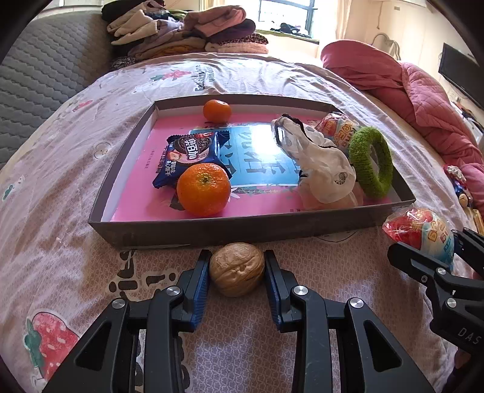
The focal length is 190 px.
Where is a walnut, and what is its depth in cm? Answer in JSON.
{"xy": [237, 269], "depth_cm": 9.7}
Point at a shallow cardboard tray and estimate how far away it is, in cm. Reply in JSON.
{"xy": [242, 231], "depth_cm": 12.0}
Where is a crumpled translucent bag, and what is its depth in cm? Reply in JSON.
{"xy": [318, 166], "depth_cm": 11.2}
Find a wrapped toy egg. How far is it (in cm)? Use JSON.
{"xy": [336, 128], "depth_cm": 17.5}
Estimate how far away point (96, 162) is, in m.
0.180
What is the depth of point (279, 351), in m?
0.086
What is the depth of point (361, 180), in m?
0.146
